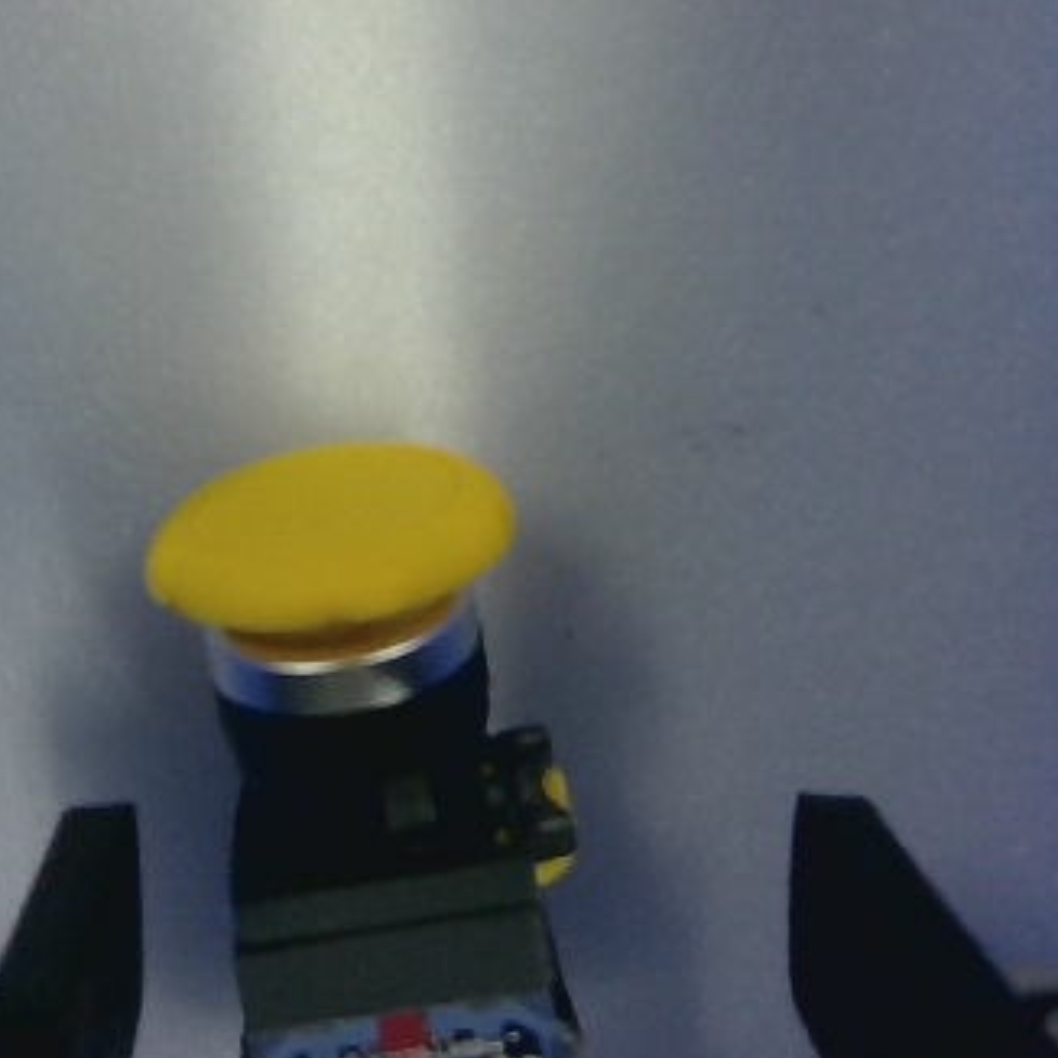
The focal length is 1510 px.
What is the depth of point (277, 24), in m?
0.17
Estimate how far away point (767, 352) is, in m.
0.18
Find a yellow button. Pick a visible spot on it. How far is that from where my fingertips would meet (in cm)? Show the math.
Where the fingertips would meet: pixel (461, 871), depth ≈ 16.0 cm
Yellow button: pixel (326, 540), depth ≈ 16.3 cm
Forward = object depth - fingertip depth = 16.3 - 16.0 = 0.3 cm
Right of the fingertips ≈ -1.4 cm
Down from the fingertips ≈ -3.5 cm
Total distance = √(forward² + right² + down²) = √(0.3² + (-1.4)² + (-3.5)²) = 3.8 cm
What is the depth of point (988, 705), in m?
0.19
